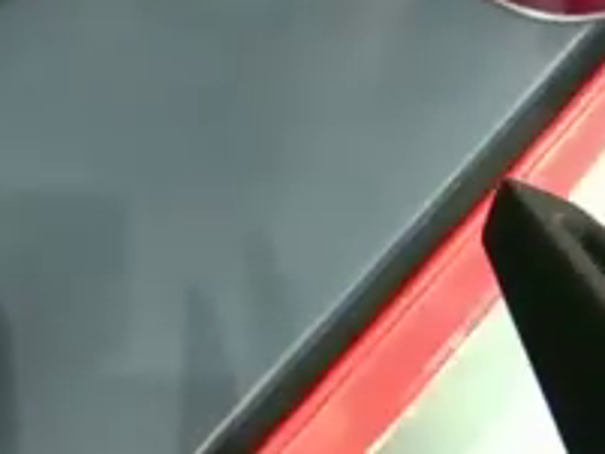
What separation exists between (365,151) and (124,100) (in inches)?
2.72

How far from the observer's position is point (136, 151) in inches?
10.98

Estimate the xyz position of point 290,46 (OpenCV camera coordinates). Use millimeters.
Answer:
(-5, -53, 303)

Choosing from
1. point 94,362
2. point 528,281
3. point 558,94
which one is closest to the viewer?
point 528,281

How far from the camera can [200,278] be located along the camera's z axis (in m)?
0.264

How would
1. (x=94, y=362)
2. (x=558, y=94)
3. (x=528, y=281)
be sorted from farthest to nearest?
1. (x=558, y=94)
2. (x=94, y=362)
3. (x=528, y=281)

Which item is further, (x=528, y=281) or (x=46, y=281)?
(x=46, y=281)

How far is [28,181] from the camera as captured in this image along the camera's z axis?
10.58 inches

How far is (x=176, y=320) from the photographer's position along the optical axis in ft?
0.845

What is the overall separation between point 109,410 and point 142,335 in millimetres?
22

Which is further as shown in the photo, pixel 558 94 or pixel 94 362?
pixel 558 94

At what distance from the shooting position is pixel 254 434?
0.253 metres

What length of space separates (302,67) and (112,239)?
79mm

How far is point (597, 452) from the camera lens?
11.5cm

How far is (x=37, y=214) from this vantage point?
0.265 meters

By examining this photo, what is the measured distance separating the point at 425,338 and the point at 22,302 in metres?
0.108

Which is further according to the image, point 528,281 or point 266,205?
point 266,205

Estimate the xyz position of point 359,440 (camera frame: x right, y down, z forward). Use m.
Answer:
(0.014, 0.057, 0.275)

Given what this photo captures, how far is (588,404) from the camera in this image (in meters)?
0.117

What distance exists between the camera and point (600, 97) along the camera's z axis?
313 mm

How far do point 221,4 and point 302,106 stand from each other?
0.043 metres

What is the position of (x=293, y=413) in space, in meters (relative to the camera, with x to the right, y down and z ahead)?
(-0.003, 0.047, 0.255)
